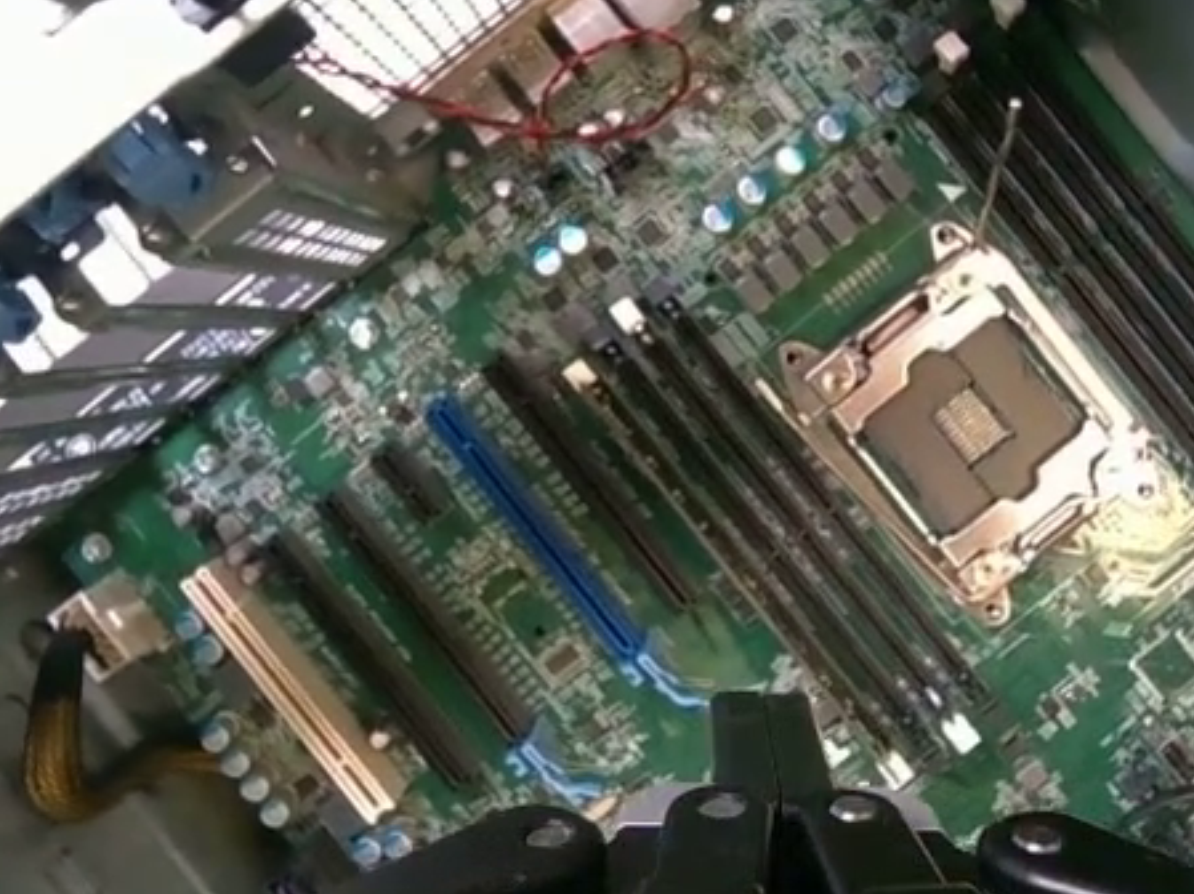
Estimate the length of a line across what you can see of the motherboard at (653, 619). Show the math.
True size ~ 30.4 cm
Edges: (355, 860), (1182, 195)
Size in pixels = sqrt((1182 - 355)**2 + (860 - 195)**2) = 1061 px
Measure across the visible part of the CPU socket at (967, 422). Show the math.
True size ~ 8.1 cm
Edges: (880, 317), (1062, 536)
Size in pixels = sqrt((1062 - 880)**2 + (536 - 317)**2) = 285 px
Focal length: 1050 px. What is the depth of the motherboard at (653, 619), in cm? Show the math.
Depth = focal length * true size / size in pixels = 1050 * 30.4 / 1061 = 30.1 cm
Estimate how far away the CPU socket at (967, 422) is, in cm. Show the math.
Depth = focal length * true size / size in pixels = 1050 * 8.1 / 285 = 29.8 cm
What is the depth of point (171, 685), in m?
0.303
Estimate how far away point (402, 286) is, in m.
0.303
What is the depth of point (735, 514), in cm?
29.8
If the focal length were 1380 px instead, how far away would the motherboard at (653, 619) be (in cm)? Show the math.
Depth = focal length * true size / size in pixels = 1380 * 30.4 / 1061 = 39.5 cm
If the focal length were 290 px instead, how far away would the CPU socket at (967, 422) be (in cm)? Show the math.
Depth = focal length * true size / size in pixels = 290 * 8.1 / 285 = 8.2 cm
